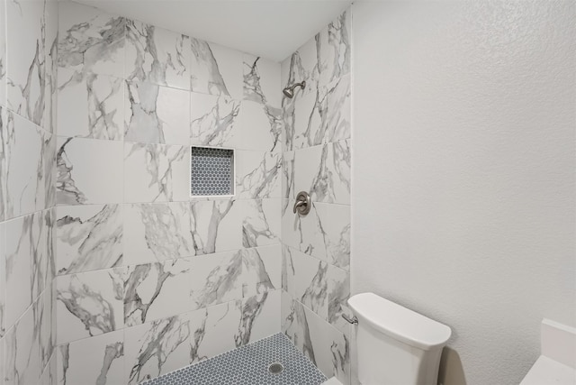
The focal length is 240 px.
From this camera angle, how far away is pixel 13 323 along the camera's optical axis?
2.61 feet

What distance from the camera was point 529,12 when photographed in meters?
0.73

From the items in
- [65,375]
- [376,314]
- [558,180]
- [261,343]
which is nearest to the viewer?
[558,180]

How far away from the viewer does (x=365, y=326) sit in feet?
3.38

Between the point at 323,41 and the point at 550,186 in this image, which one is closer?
the point at 550,186

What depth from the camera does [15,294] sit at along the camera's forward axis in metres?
0.81

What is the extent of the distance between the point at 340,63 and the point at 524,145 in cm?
98

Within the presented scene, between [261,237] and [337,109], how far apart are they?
1.07 metres

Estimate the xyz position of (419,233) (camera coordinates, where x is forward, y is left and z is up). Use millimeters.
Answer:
(1012, -546, -168)

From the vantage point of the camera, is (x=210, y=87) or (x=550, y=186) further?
(x=210, y=87)

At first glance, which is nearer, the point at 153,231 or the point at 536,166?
the point at 536,166

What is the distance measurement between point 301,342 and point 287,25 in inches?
82.8

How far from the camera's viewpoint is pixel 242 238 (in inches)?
71.0

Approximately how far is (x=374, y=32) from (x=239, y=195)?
127 centimetres

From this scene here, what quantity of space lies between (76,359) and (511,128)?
221 centimetres

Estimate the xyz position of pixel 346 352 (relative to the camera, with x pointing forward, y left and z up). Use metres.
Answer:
(1.37, -0.33, -0.89)

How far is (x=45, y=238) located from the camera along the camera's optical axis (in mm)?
1113

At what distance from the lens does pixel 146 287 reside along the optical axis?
1.49m

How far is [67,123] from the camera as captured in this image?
4.25 ft

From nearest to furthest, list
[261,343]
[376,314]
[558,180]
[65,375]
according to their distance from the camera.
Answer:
1. [558,180]
2. [376,314]
3. [65,375]
4. [261,343]

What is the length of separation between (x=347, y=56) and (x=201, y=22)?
91 centimetres

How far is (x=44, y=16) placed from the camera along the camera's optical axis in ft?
3.48

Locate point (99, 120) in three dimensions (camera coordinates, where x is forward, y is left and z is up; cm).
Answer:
(137, 105, 40)
